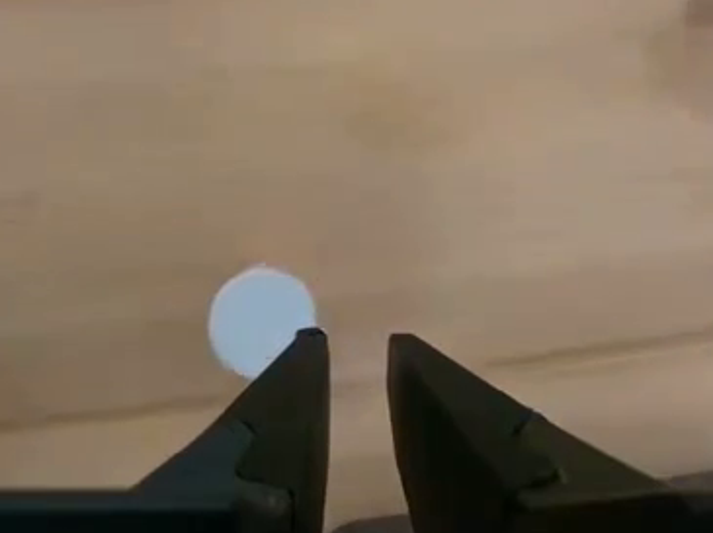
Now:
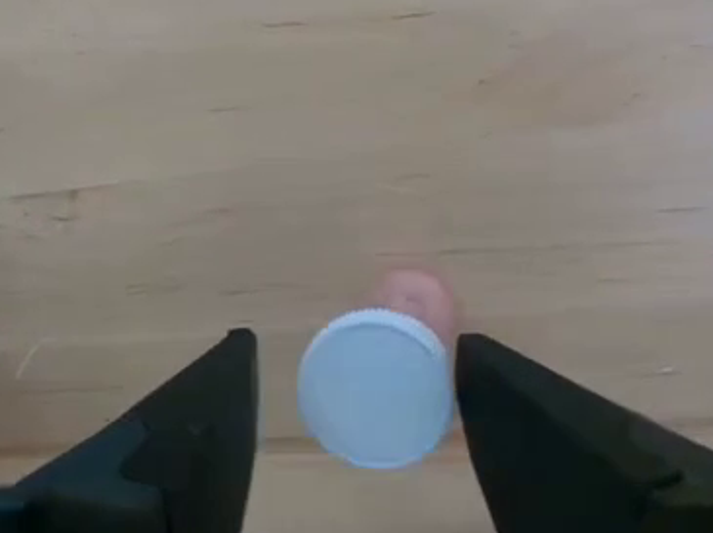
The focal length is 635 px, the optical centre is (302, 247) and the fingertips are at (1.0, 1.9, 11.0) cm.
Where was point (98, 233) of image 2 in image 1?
[34, 233]
